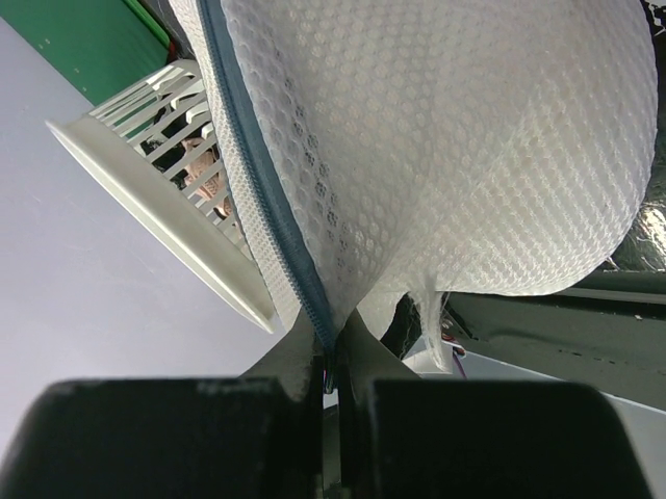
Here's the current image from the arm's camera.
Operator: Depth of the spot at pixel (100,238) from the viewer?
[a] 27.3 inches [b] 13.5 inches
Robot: a
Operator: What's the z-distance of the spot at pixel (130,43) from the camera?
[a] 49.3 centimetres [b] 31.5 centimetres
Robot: a
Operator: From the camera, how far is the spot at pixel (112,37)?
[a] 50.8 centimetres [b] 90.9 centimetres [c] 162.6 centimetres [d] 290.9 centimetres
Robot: a
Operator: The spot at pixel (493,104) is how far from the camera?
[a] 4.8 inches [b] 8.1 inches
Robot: a
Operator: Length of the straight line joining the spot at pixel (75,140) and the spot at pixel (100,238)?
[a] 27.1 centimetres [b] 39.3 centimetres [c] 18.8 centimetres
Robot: b
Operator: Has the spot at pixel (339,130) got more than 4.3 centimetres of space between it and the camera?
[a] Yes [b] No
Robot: a
